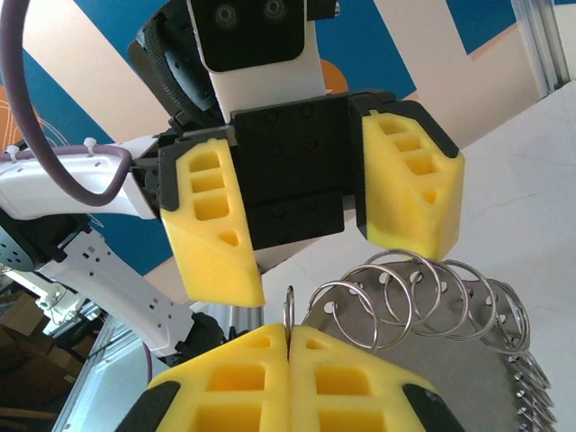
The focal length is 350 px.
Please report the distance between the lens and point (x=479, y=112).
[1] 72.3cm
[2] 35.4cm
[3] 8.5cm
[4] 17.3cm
[1] 72.3cm

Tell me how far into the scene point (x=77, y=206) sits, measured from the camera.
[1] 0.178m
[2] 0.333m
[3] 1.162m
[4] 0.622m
[2] 0.333m

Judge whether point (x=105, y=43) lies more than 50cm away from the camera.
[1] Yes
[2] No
[1] Yes

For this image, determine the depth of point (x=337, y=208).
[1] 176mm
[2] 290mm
[1] 176mm

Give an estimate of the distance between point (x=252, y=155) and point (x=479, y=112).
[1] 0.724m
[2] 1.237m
[1] 0.724m

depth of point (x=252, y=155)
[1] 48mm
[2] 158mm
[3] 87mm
[2] 158mm

